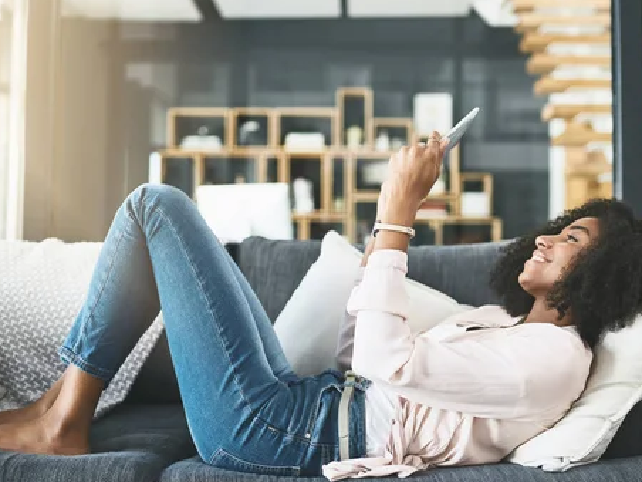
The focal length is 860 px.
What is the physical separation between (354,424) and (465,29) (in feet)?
9.66

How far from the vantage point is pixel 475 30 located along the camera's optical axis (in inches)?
160

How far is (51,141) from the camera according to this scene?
10.1 ft

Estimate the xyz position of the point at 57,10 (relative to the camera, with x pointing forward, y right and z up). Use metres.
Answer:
(3.20, -0.98, 0.86)

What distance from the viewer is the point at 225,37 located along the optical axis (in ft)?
13.3

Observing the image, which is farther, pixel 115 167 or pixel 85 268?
pixel 115 167

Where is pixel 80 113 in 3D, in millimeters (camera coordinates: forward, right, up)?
(3788, -1064, 565)

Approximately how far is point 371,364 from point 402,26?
3.00m

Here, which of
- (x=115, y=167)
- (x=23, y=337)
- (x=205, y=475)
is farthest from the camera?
(x=115, y=167)

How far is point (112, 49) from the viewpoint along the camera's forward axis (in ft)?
13.1

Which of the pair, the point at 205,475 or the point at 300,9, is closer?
the point at 205,475

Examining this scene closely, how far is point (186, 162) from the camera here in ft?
13.4

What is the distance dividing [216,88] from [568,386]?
2.94 m

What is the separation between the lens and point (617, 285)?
151 centimetres

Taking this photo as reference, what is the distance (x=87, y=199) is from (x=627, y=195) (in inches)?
90.4

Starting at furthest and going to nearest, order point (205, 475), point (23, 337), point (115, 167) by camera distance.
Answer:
point (115, 167), point (23, 337), point (205, 475)

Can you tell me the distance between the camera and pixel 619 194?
2.64 meters

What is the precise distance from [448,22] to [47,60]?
1.90m

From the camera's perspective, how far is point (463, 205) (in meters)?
4.05

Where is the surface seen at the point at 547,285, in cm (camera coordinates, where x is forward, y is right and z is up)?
(161, 43, -8)

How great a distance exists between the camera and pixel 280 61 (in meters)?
4.08

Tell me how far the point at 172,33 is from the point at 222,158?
63cm

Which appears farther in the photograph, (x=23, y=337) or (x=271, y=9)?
(x=271, y=9)
